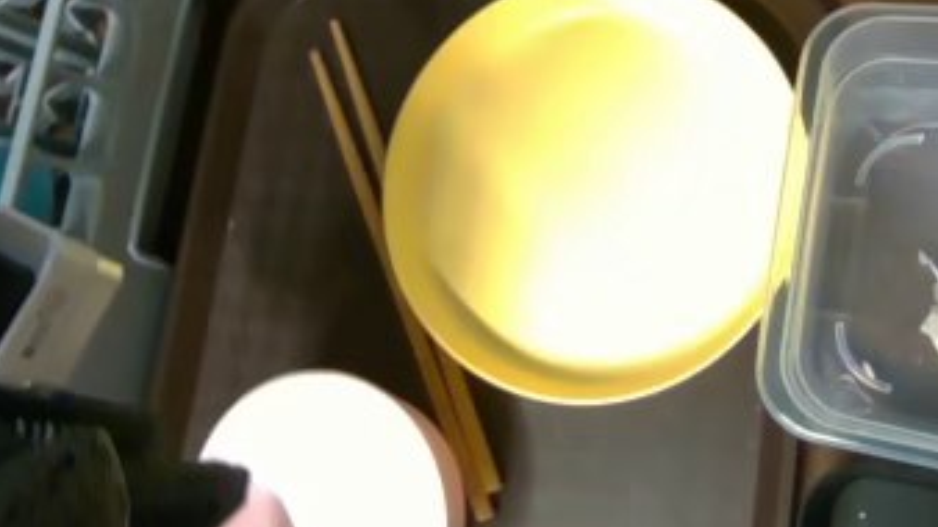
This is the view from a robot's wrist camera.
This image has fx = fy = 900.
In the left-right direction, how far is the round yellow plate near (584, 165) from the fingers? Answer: 11 millimeters right
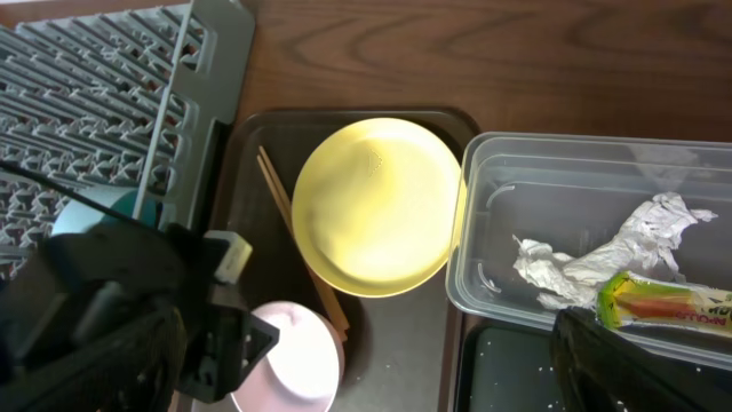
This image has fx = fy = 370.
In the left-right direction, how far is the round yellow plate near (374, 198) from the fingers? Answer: 11 millimeters right
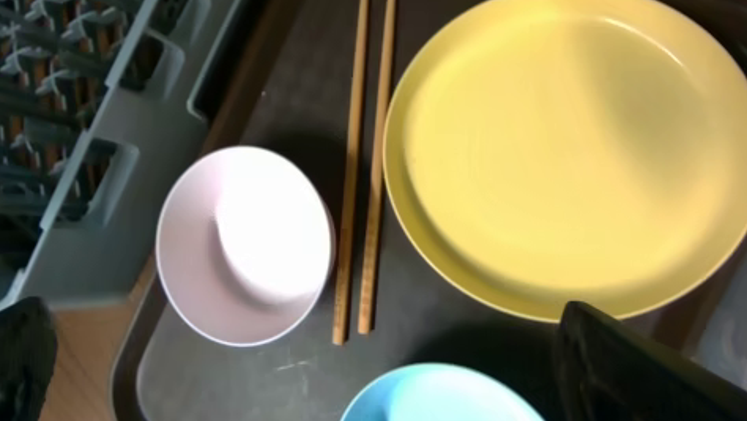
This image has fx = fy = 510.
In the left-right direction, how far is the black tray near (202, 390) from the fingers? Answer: 68 millimeters left
